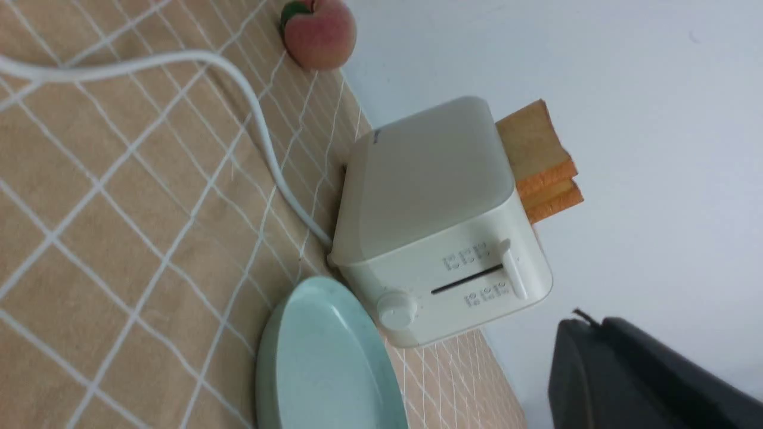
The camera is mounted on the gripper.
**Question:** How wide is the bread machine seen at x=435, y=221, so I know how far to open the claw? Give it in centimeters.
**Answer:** 15.9 centimeters

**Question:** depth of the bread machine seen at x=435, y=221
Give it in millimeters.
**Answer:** 413 millimeters

